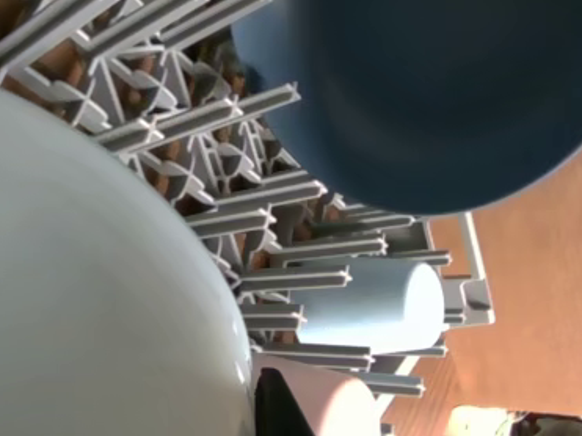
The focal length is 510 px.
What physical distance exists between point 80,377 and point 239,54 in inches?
10.16

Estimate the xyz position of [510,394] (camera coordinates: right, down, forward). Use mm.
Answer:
(268, 217, 648)

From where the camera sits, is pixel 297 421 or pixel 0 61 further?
pixel 0 61

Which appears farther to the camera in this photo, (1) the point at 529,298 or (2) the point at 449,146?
(1) the point at 529,298

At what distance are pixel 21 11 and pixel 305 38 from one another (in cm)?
14.7

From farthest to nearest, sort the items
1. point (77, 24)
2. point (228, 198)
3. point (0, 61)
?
point (228, 198), point (0, 61), point (77, 24)

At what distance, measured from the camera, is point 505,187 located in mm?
215

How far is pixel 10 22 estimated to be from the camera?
0.760 ft

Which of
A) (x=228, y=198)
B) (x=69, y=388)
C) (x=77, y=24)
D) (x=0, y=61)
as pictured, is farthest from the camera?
(x=228, y=198)

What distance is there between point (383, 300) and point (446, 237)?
0.190 meters

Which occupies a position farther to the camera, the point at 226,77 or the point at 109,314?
the point at 226,77

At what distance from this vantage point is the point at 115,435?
0.060m

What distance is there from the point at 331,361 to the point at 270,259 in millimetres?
95

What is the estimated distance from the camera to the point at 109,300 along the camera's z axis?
68 millimetres

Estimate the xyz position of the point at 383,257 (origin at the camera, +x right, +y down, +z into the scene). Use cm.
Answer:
(6.1, 2.7, 35.1)

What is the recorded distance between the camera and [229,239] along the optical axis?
1.062 ft

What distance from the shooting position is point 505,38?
9.13 inches

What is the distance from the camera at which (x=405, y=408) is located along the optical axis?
552mm

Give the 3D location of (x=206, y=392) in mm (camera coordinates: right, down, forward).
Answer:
(-12, 25, 72)

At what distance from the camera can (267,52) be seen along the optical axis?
29.0 cm

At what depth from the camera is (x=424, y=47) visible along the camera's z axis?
0.858 ft

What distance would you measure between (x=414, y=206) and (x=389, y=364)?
27.3cm
